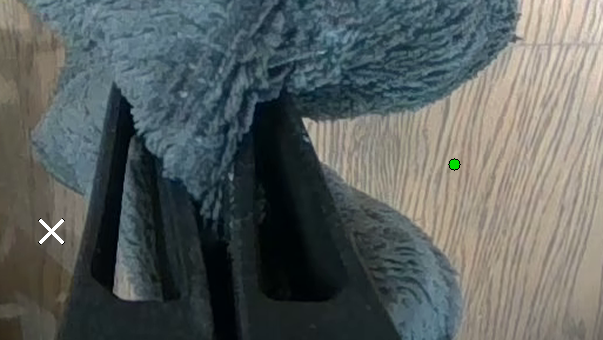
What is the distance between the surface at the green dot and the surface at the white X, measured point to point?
0.272 m

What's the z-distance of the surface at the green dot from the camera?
0.519 m

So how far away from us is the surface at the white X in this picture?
0.515 m

